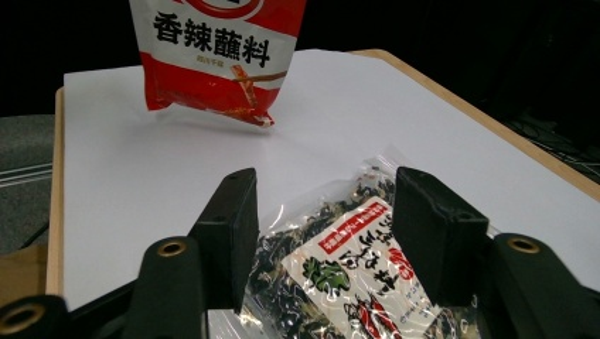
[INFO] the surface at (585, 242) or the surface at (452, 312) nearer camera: the surface at (452, 312)
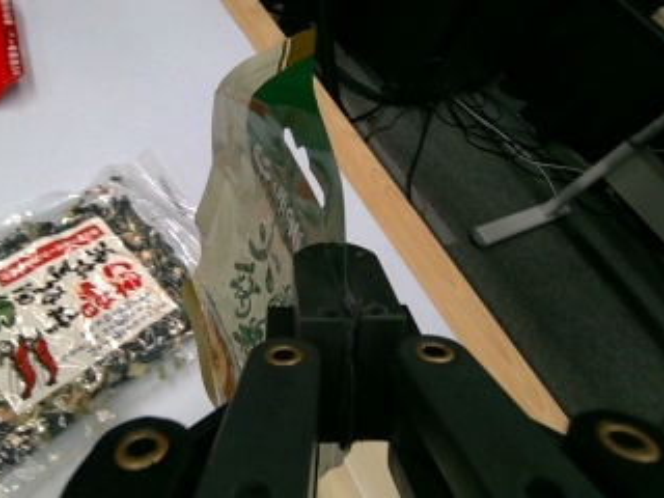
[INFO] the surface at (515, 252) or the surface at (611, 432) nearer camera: the surface at (611, 432)
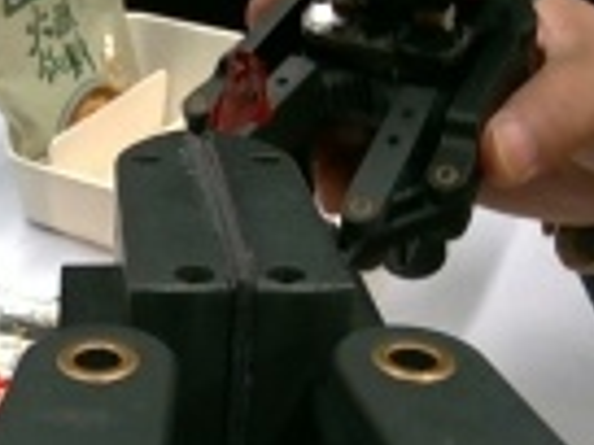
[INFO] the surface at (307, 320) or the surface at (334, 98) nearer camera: the surface at (307, 320)
